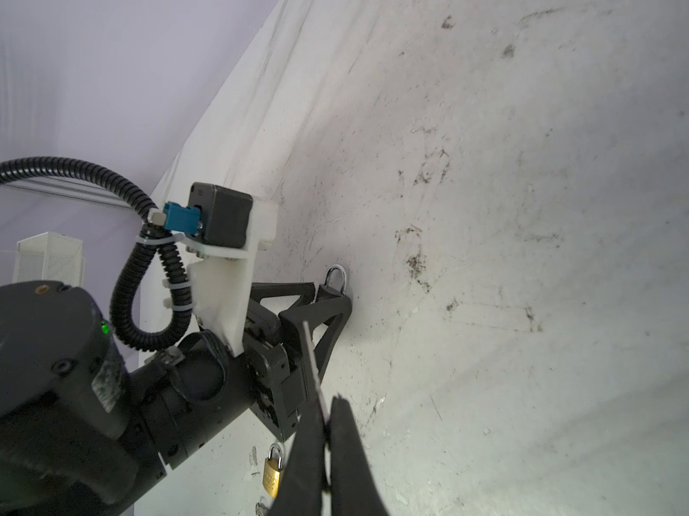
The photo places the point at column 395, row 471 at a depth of 21.5 centimeters.
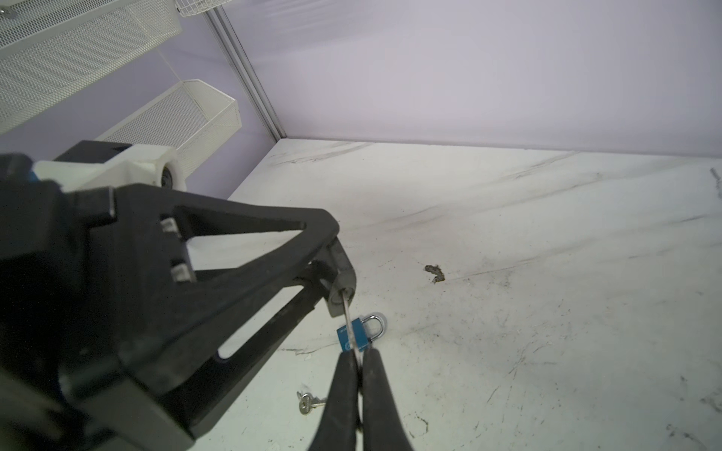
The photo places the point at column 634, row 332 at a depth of 26.3 centimeters.
